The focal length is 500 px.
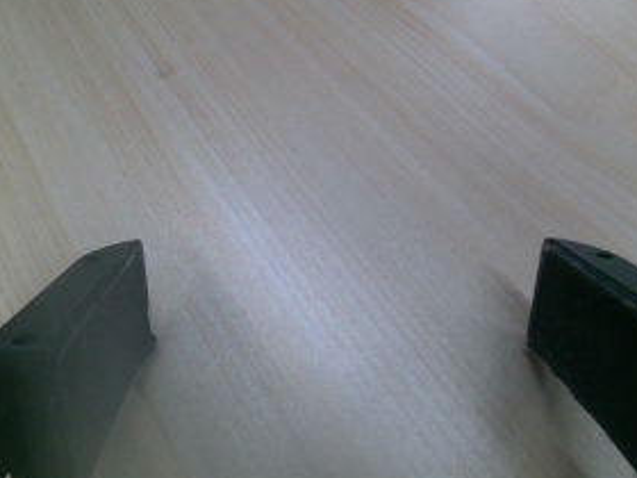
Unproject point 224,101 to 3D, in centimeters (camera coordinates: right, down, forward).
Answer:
(-2.6, -3.7, 13.3)

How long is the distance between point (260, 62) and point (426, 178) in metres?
0.06

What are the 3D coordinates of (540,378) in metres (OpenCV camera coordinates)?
(0.043, 0.027, 0.099)

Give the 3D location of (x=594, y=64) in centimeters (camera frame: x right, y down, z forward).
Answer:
(7.8, -4.9, 14.3)

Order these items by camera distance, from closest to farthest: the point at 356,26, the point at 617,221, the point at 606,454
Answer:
the point at 606,454
the point at 617,221
the point at 356,26

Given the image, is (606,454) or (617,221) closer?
(606,454)

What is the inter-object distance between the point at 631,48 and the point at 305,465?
0.474ft

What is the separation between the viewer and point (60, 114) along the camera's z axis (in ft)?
0.43

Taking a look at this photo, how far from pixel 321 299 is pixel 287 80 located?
0.07 metres

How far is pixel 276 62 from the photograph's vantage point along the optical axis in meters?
0.14

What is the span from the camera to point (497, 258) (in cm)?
11.2

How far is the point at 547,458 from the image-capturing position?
0.300ft

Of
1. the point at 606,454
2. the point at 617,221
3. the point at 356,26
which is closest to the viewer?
the point at 606,454

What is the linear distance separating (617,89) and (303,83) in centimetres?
8.6

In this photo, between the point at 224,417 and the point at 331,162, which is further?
the point at 331,162

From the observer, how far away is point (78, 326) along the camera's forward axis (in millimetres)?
59

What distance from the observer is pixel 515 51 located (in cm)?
14.5

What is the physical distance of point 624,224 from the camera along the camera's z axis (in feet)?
0.38

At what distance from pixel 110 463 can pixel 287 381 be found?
0.04 m

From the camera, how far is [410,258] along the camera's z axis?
0.11 m

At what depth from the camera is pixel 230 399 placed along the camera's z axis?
0.10 m

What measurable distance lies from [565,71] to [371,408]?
109 mm

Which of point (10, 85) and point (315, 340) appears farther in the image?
point (10, 85)
